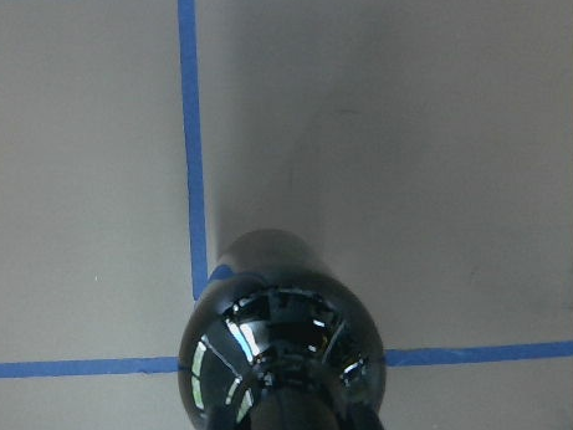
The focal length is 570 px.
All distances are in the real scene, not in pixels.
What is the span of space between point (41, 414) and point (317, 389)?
0.905 feet

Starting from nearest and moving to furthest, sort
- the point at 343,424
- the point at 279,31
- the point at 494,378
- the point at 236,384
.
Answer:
1. the point at 343,424
2. the point at 236,384
3. the point at 279,31
4. the point at 494,378

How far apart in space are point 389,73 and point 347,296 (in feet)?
0.657

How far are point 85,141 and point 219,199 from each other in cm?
9.0

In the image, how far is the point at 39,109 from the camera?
1.126ft

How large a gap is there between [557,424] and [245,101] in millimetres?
287

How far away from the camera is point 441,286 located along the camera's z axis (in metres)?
0.367

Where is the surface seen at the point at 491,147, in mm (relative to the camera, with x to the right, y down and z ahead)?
(125, -41, 362)

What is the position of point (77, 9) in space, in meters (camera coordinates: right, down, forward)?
(-0.125, -0.123, 0.340)

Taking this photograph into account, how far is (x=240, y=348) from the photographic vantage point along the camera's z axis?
175 millimetres

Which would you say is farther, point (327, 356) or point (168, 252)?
point (168, 252)

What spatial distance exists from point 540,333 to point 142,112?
0.285 meters

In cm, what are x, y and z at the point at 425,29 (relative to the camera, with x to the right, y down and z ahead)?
(8.3, -11.1, 35.4)

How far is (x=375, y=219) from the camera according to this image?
1.186 ft

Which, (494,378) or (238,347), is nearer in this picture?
(238,347)

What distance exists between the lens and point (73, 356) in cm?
35.6

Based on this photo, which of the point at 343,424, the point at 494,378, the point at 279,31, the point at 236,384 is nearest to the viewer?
the point at 343,424

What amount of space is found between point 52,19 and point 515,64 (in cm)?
28.0

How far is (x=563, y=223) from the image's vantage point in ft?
1.210

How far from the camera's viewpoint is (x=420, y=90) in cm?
35.7

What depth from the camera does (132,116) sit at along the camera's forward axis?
0.347 metres

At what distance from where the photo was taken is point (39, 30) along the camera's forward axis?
340mm

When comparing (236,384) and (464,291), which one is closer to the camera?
(236,384)
